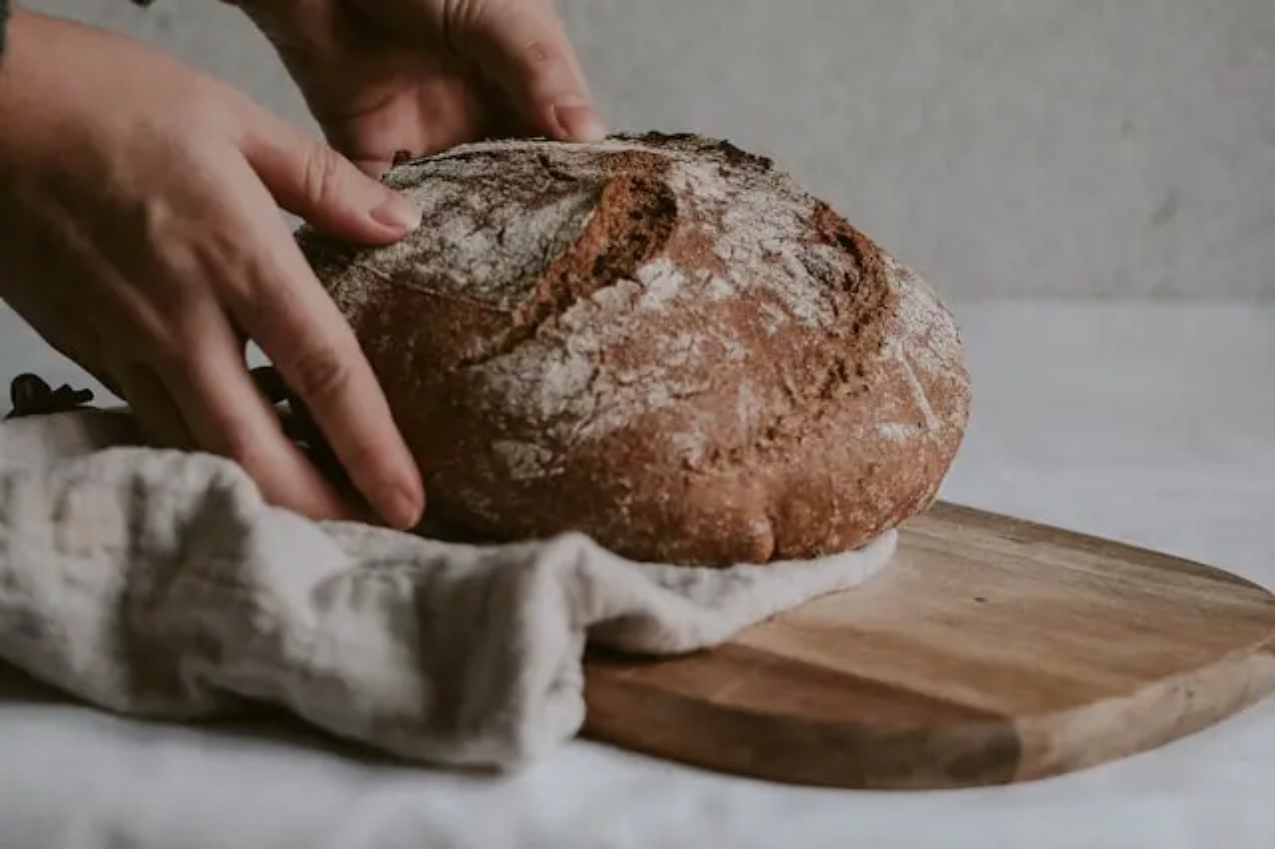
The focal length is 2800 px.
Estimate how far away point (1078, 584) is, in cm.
86.8
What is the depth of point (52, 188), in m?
0.802
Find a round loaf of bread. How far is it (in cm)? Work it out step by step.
Position in the image: (652, 349)
Opposite edges: (311, 260), (963, 433)
Size in pixels = sqrt((963 - 311)^2 + (433 - 260)^2) = 675 px
Physical size ≈ 20.0 cm
Distance = focal length * physical size / size in pixels = 2800 * 20.0 / 675 = 83.0 cm
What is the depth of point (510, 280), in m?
0.835
